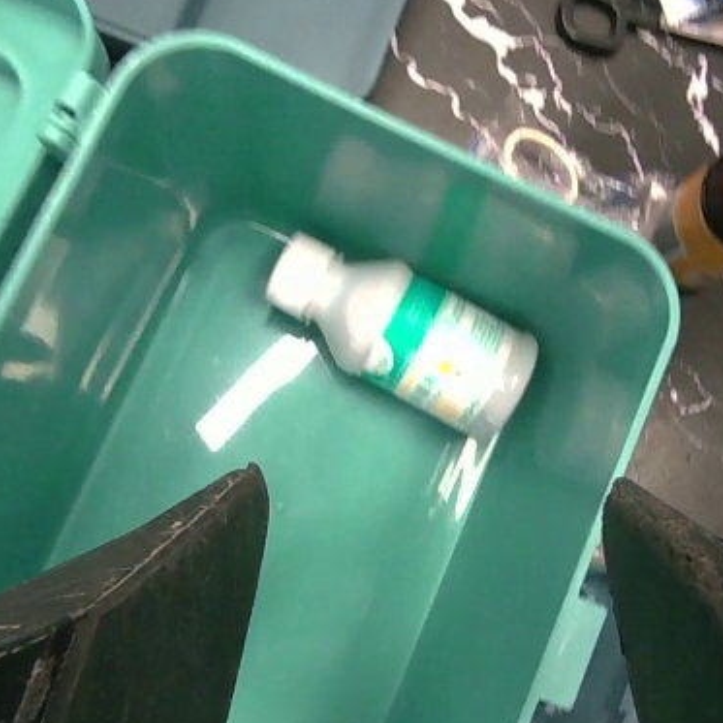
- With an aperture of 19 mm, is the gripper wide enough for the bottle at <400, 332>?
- no
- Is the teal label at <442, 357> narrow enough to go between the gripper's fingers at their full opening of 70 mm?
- yes
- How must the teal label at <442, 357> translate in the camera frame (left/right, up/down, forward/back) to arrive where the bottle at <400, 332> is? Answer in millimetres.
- left by 15 mm, up by 9 mm, back by 3 mm
